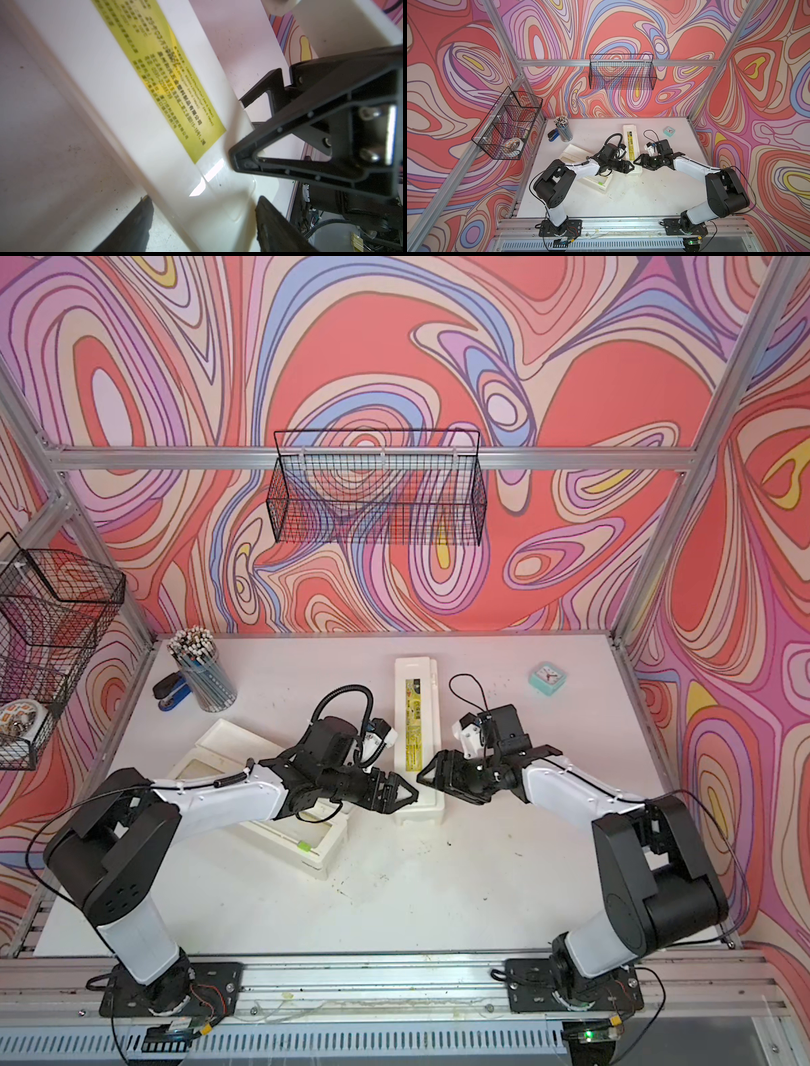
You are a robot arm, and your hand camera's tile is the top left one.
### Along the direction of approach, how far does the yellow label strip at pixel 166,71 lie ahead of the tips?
around 1.7 cm

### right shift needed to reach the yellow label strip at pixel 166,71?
no

